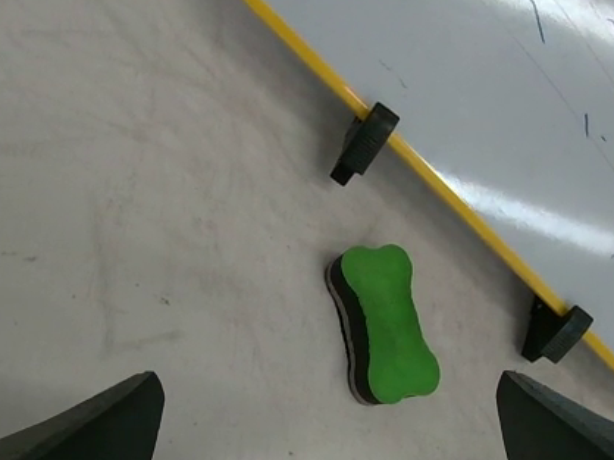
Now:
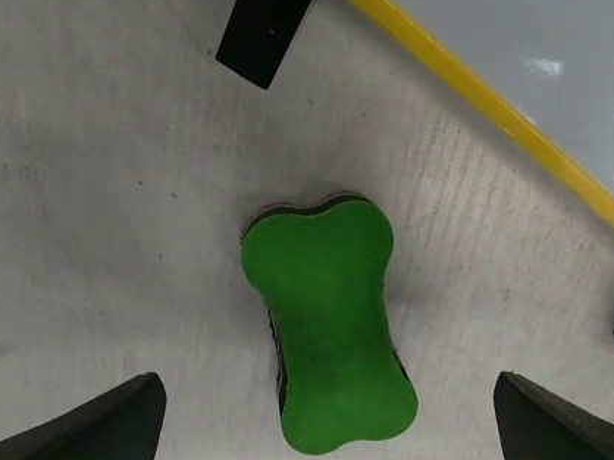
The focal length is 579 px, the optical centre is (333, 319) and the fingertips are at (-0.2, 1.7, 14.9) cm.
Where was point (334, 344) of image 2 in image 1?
[392, 323]
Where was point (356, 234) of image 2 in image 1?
[395, 259]
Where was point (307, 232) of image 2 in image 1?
[372, 255]
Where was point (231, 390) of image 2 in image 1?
[320, 377]
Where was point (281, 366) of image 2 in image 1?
[353, 356]
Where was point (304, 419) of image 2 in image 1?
[381, 373]
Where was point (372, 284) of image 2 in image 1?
[406, 288]
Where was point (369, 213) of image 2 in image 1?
[399, 251]
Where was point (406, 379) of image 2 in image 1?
[431, 352]
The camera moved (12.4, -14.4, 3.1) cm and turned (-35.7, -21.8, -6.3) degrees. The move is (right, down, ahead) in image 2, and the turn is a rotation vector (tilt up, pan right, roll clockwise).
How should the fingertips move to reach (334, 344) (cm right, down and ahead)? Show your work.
In image 1: (392, 323)
Lens distortion: small
Corrected for the turn = (392, 323) rotated by (35.7, 21.8, 6.3) degrees = (715, -101)
Disparity in y = -101 - 344 = -445 px
Pixels from centre = -101 - 319 = -420 px
Depth = (focal length * move down - pixels from centre * move ahead) / disparity = (579 * (-14.4) - (-420) * 3.1) / (-445) = (-8337.6 - (-1302)) / (-445) = -7035.6 / (-445) = 15.8 cm
Right of the camera = (x - centre x) * depth / focal length = (334 - 333) * 15.8 / 579 = 0.0 cm
Down from the camera = (y - centre y) * depth / focal length = (344 - 319) * 15.8 / 579 = 0.7 cm
From the fingertips = (right, down, depth) - fingertips = (0.0, 0.7, 15.8) - (-0.2, 1.7, 14.9) = (0.2, -1.0, 0.9) cm
If I closed now, would that point be between the fingertips? maybe
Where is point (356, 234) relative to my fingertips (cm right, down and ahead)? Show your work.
In image 1: (395, 259)
Lens distortion: small
Corrected for the turn = (395, 259) rotated by (35.7, 21.8, 6.3) degrees = (758, -223)
Disparity in y = -223 - 234 = -457 px
Pixels from centre = -223 - 319 = -542 px
Depth = (focal length * move down - pixels from centre * move ahead) / disparity = (579 * (-14.4) - (-542) * 3.1) / (-457) = (-8337.6 - (-1680.2)) / (-457) = -6657.4 / (-457) = 14.6 cm
Right of the camera = (x - centre x) * depth / focal length = (356 - 333) * 14.6 / 579 = 0.6 cm
Down from the camera = (y - centre y) * depth / focal length = (234 - 319) * 14.6 / 579 = -2.1 cm
From the fingertips = (right, down, depth) - fingertips = (0.6, -2.1, 14.6) - (-0.2, 1.7, 14.9) = (0.8, -3.8, -0.3) cm
If I closed now, would that point be between the fingertips? no
